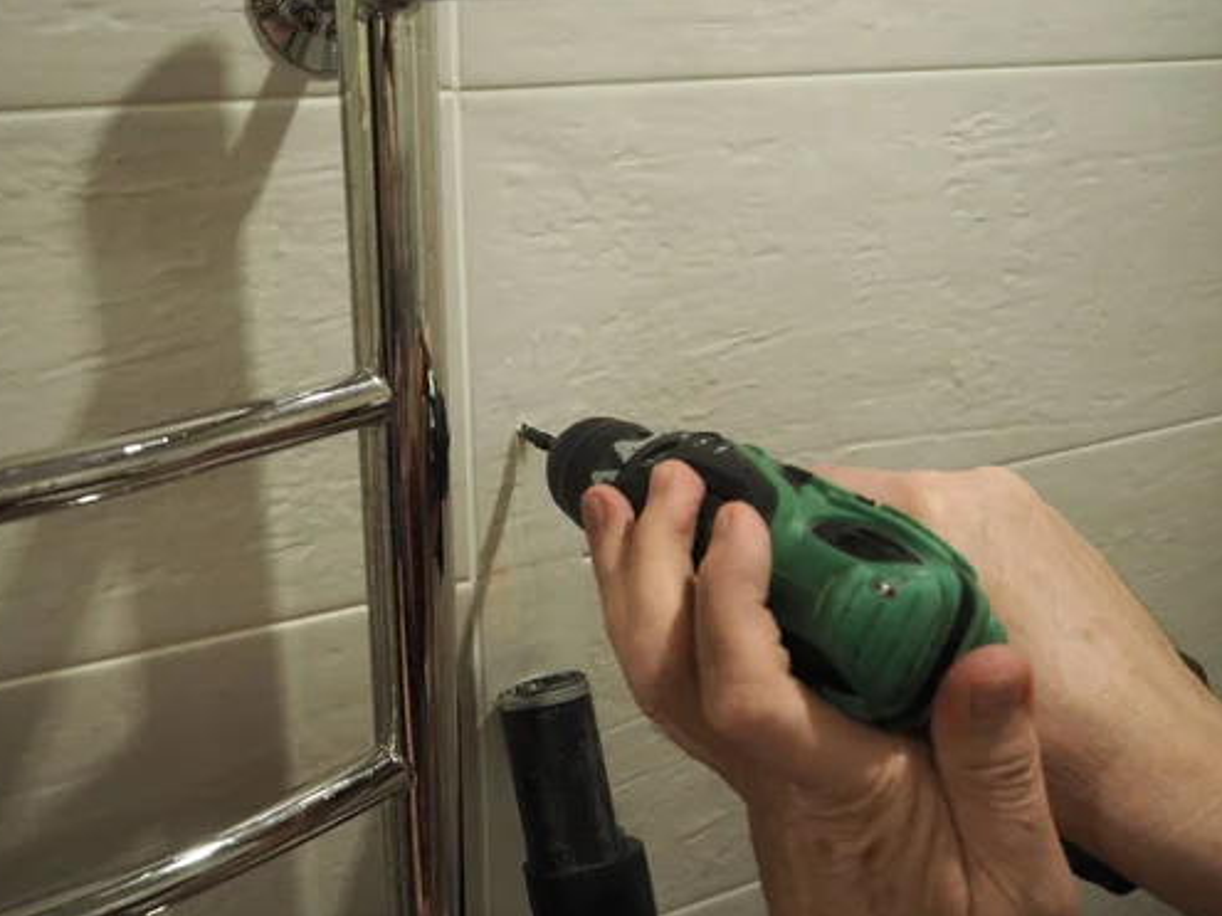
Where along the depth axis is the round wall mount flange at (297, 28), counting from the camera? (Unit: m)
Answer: Around 0.557 metres.
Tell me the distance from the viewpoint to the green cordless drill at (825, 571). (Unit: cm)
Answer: I'd say 47.2 centimetres.
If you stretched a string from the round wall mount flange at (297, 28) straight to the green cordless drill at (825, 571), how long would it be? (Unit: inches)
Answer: Close to 10.9 inches.
